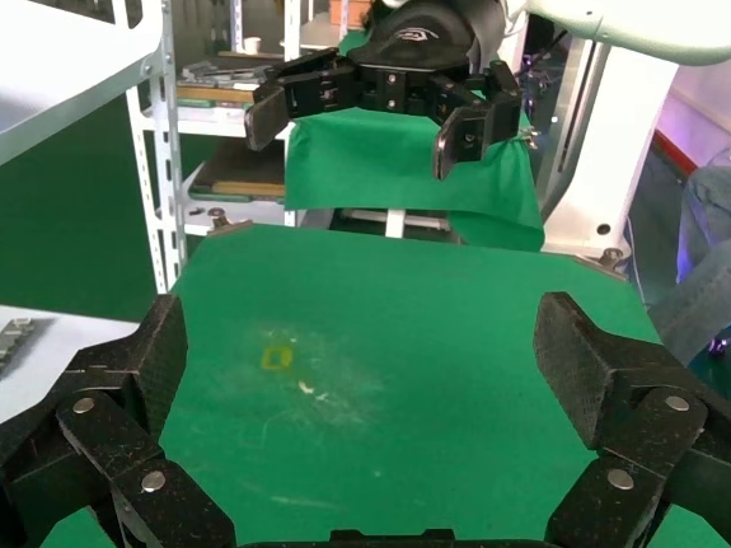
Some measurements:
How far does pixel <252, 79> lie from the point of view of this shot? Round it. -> 1.75 m.
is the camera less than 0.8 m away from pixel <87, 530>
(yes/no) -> Yes.
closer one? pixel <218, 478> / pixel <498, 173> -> Pixel <218, 478>.
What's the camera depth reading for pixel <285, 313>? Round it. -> 0.66 m.
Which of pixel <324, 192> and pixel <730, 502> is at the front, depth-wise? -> Pixel <730, 502>.
